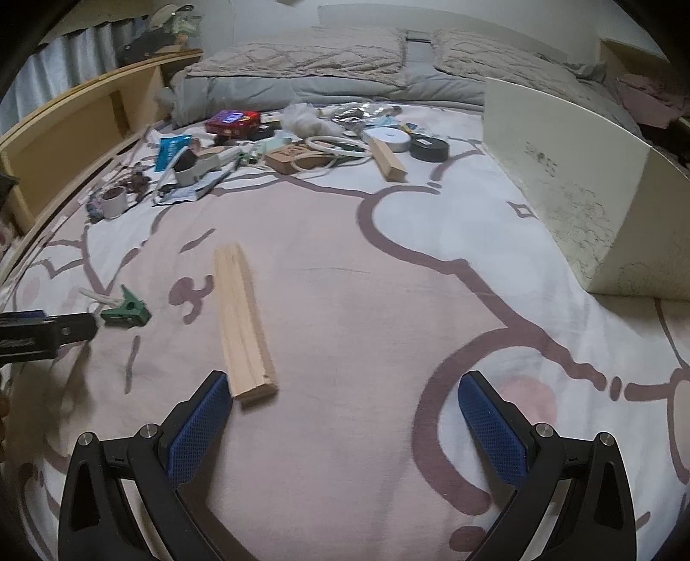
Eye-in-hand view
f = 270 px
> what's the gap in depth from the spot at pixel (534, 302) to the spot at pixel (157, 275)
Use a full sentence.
With the spot at pixel (534, 302) set to zero depth, the spot at pixel (157, 275) sits at 3.1 centimeters.
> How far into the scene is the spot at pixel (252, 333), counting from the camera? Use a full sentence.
The photo places the spot at pixel (252, 333) at a depth of 11.5 centimeters.
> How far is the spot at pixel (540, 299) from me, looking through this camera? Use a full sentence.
From where the picture was taken, the spot at pixel (540, 299) is about 12.8 centimeters away.
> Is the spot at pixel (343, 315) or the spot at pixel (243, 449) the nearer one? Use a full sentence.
For the spot at pixel (343, 315) versus the spot at pixel (243, 449), closer to the camera is the spot at pixel (243, 449).
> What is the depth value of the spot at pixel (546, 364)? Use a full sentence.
From the viewpoint of this photo, the spot at pixel (546, 364) is 10.2 centimeters away.
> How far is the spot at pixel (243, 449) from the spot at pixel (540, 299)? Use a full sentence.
The segment joining the spot at pixel (243, 449) and the spot at pixel (540, 299) has a length of 17.2 centimeters.
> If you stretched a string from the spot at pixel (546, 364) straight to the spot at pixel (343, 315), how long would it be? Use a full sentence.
The straight-line distance between the spot at pixel (546, 364) and the spot at pixel (343, 315) is 10.7 centimeters.
